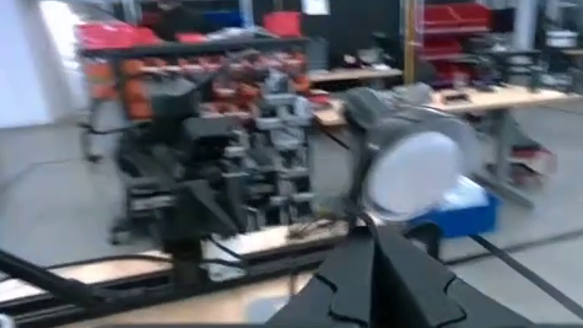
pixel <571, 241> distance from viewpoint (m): 2.16
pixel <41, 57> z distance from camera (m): 5.00
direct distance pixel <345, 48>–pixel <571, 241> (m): 3.24
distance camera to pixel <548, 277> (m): 1.87
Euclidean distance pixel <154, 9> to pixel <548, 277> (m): 3.99
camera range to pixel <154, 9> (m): 4.04
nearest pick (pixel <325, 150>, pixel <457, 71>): pixel <457, 71>
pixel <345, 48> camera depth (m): 4.66
